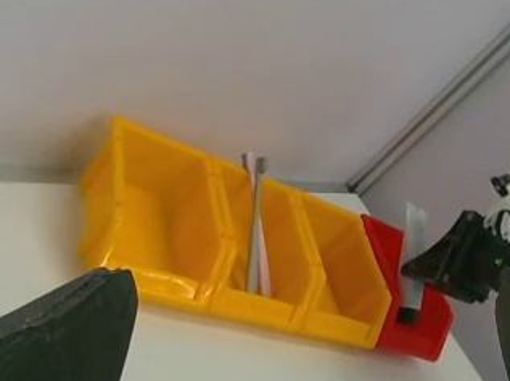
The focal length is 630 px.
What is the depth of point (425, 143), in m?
1.056
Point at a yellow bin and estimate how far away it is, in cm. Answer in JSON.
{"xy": [160, 224], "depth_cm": 69.3}
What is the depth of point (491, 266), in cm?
72.0
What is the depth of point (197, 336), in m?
0.629
